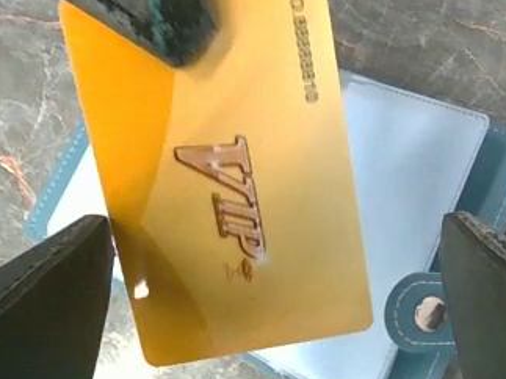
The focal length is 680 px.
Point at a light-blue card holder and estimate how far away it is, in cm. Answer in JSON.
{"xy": [439, 162], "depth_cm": 20.5}
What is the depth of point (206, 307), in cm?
14.9
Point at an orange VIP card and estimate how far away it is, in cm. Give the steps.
Location: (213, 132)
Edge pixels: (102, 183), (346, 139)
Apparent size = √((346 − 102)² + (183 − 139)²) = 248 px
Physical size ≈ 5.2 cm
Distance = focal length × physical size / apparent size = 680 × 5.2 / 248 = 14.3 cm
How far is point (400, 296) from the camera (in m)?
0.195
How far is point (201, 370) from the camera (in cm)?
22.9
